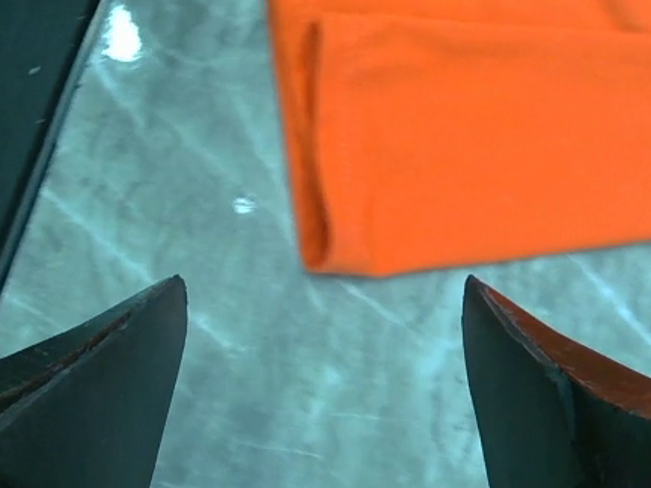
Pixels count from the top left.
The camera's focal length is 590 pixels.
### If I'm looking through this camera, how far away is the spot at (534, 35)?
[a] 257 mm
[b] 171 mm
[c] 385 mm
[a] 257 mm

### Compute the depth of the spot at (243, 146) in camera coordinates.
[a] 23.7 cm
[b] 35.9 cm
[a] 23.7 cm

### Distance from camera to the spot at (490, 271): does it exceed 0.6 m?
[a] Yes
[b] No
[b] No

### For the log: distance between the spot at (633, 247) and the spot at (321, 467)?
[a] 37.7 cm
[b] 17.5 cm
[b] 17.5 cm

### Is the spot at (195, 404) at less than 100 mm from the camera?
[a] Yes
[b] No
[b] No

